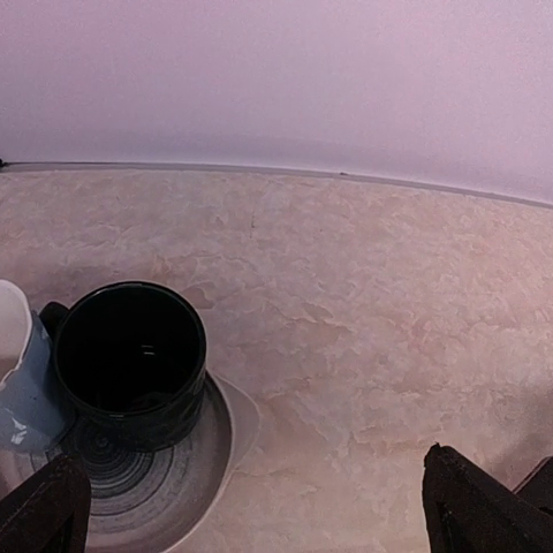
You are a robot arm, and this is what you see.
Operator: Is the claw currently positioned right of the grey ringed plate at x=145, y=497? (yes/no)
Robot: Yes.
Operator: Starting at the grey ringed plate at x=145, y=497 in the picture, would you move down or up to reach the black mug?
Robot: Up.
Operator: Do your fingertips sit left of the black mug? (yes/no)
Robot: No.
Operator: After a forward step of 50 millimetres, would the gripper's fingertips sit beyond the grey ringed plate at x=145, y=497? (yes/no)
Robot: No.
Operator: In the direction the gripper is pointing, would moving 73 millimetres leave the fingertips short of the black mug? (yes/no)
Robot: Yes.
